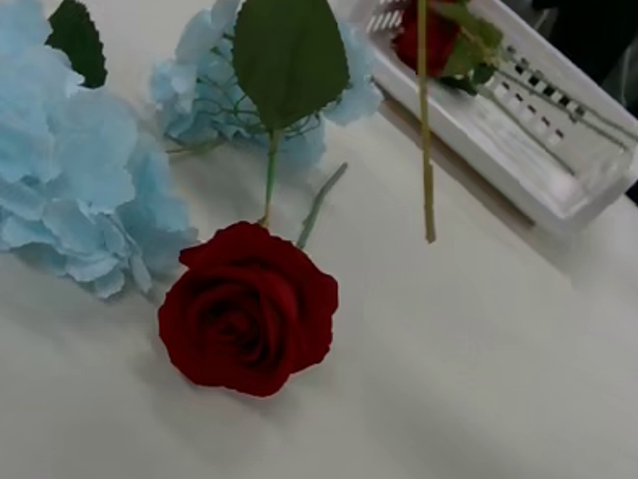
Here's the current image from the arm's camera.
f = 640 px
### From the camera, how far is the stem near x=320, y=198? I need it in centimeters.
approx. 51.9cm

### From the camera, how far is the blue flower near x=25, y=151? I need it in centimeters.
approx. 30.2cm

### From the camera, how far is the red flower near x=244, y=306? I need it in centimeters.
approx. 31.7cm

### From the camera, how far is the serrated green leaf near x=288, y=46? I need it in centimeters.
approx. 43.1cm

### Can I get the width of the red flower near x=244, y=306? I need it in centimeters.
approx. 8.8cm

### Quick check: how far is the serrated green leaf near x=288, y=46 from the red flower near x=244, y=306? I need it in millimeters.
approx. 211mm

